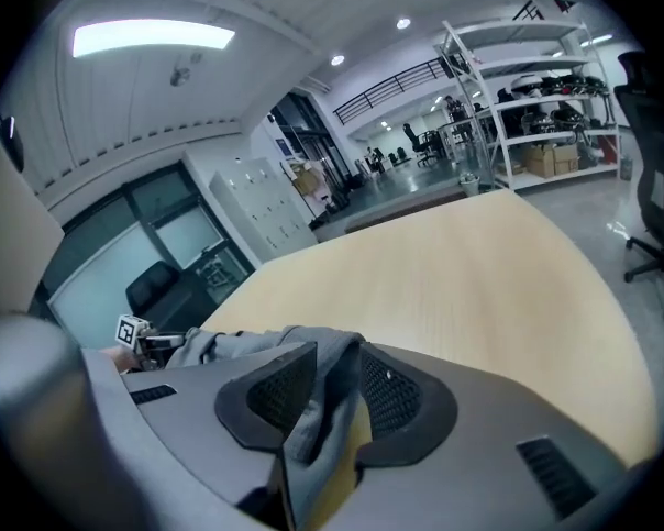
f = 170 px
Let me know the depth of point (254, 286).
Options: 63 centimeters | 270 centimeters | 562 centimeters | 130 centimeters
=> 63 centimeters
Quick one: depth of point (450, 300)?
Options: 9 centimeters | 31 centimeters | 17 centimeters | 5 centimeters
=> 17 centimeters
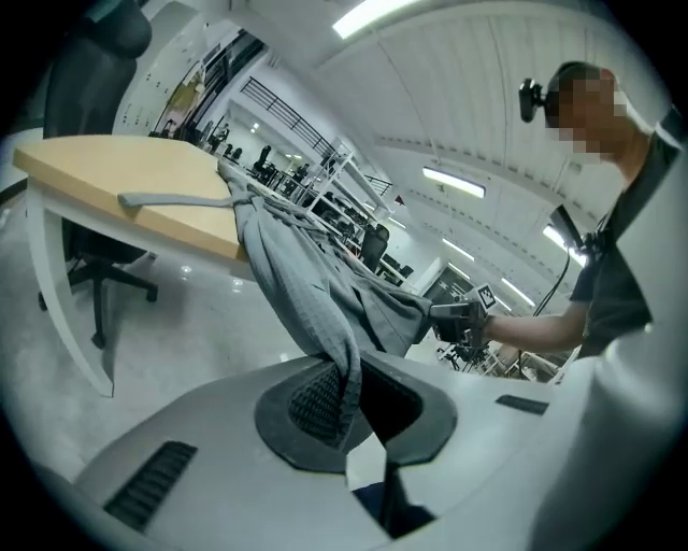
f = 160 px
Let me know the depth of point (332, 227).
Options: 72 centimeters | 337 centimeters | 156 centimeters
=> 337 centimeters
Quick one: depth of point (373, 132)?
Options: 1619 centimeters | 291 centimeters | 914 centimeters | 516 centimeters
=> 291 centimeters
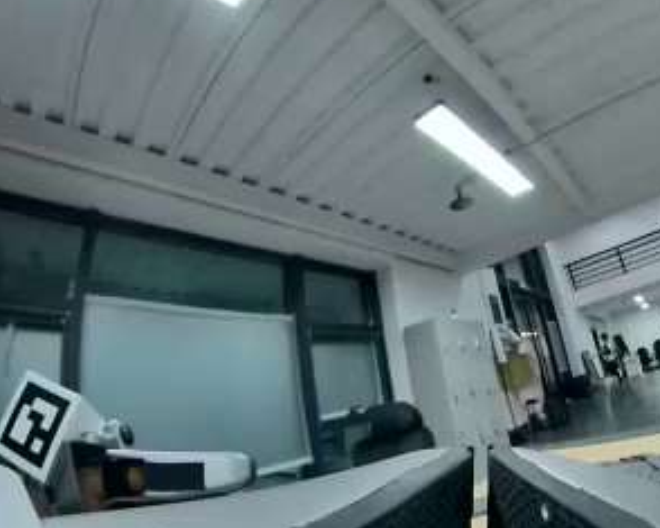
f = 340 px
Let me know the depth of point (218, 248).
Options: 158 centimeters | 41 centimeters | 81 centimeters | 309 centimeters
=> 309 centimeters
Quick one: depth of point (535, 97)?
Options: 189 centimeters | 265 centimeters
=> 189 centimeters
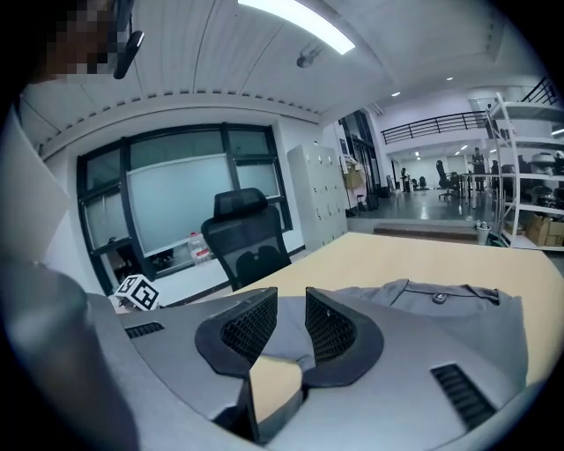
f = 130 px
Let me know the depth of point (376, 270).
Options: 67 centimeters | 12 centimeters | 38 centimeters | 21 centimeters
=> 38 centimeters
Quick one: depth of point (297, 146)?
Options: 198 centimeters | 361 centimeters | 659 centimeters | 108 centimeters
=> 198 centimeters
